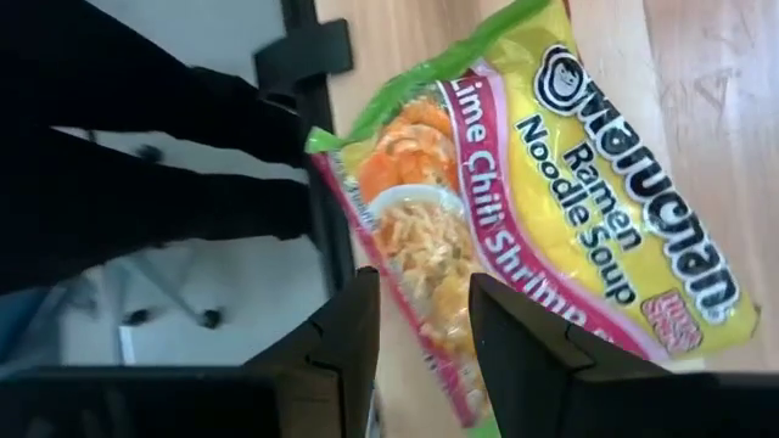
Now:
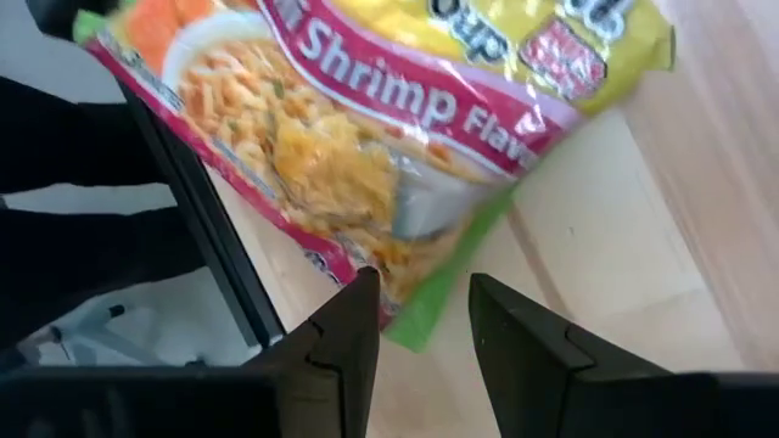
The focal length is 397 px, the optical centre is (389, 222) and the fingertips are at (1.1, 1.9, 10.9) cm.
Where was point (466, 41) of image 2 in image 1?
[607, 285]
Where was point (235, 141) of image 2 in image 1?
[406, 267]
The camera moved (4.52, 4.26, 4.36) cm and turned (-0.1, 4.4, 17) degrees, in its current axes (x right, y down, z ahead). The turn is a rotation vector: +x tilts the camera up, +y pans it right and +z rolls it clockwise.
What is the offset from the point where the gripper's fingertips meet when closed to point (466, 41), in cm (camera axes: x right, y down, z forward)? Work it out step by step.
In image 1: (607, 285)
Lens distortion: small
Without the rotation = (607, 285) rotated by (0.1, -4.4, -17) degrees = (577, 222)
Disparity in y = 222 − 41 = 181 px
Pixels from centre = 222 − 222 = 0 px
Depth = (focal length × move down − pixels from centre × move ahead) / disparity = (397 × 4.26 − 0 × 4.36) / 181 = (1691.22 − 0) / 181 = 1691.22 / 181 = 9.3 cm
Right of the camera = (x − centre x) × depth / focal length = (466 − 389) × 9.3 / 397 = 1.8 cm
Down from the camera = (y − centre y) × depth / focal length = (41 − 222) × 9.3 / 397 = -4.2 cm
From the fingertips = (right, down, depth) − fingertips = (1.8, -4.2, 9.3) − (1.1, 1.9, 10.9) = (0.7, -6.1, -1.6) cm
Between the fingers? no
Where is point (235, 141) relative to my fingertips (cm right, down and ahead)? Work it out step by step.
In image 1: (406, 267)
Lens distortion: small
Without the rotation = (406, 267) rotated by (0.1, -4.4, -17) degrees = (388, 264)
Disparity in x = 388 − 235 = 153 px
Pixels from centre = 388 − 389 = -1 px
Depth = (focal length × move right − pixels from centre × move ahead) / disparity = (397 × 4.52 − (-1) × 4.36) / 153 = (1794.44 − (-4.36)) / 153 = 1798.8 / 153 = 11.8 cm
Right of the camera = (x − centre x) × depth / focal length = (235 − 389) × 11.8 / 397 = -4.6 cm
Down from the camera = (y − centre y) × depth / focal length = (141 − 222) × 11.8 / 397 = -2.4 cm
From the fingertips = (right, down, depth) − fingertips = (-4.6, -2.4, 11.8) − (1.1, 1.9, 10.9) = (-5.7, -4.3, 0.9) cm
Between the fingers? no
